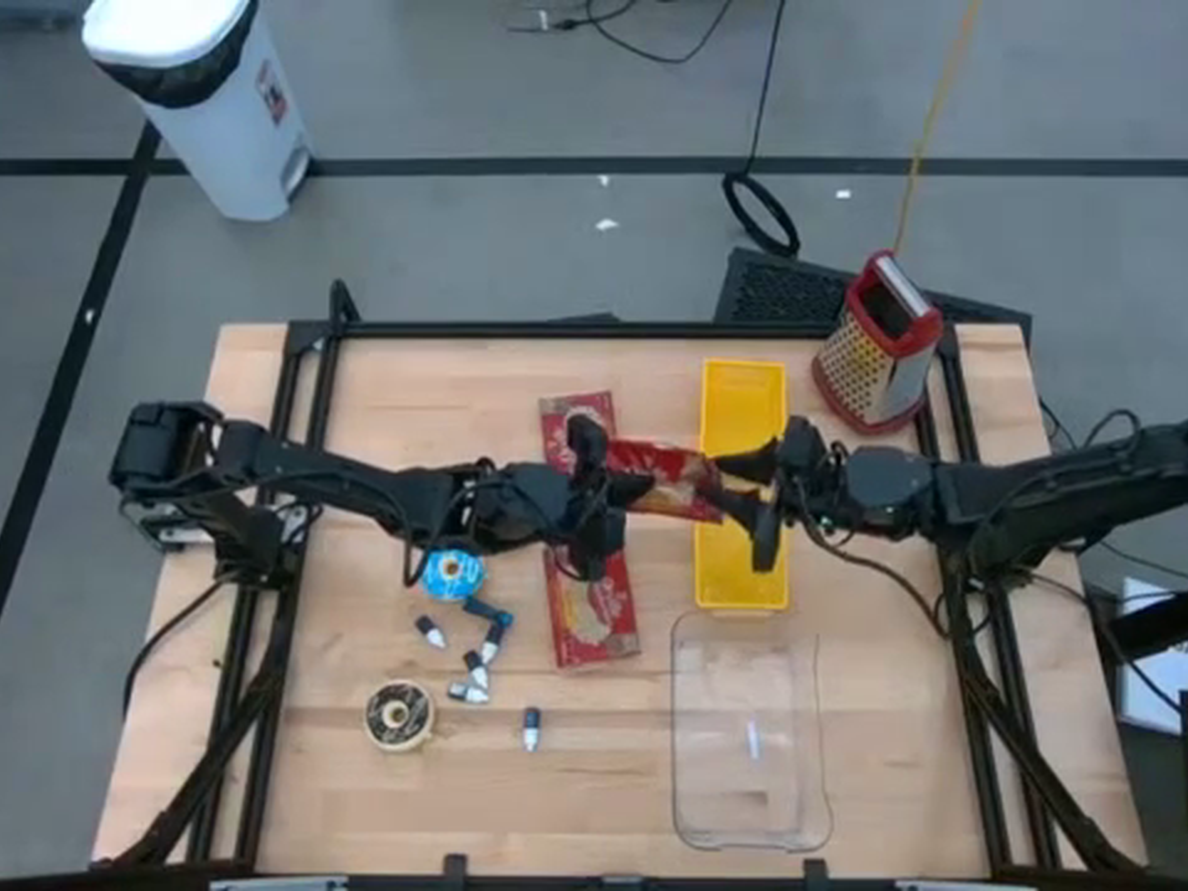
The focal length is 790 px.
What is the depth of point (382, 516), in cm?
74.4
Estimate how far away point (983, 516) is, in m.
0.74
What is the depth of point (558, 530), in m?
0.80
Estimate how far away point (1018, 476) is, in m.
0.74
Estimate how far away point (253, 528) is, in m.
0.89
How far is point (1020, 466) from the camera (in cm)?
74.1
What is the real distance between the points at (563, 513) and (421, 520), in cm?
14.0
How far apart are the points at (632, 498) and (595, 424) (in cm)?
11.1
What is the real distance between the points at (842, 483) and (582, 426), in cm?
26.3
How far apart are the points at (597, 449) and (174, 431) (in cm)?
38.2
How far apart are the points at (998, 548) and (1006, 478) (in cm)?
17.6
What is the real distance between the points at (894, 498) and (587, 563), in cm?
32.6
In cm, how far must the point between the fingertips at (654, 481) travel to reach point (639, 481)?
3.1
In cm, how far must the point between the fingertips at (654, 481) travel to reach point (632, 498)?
3.8
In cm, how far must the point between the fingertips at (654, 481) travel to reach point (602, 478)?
8.2
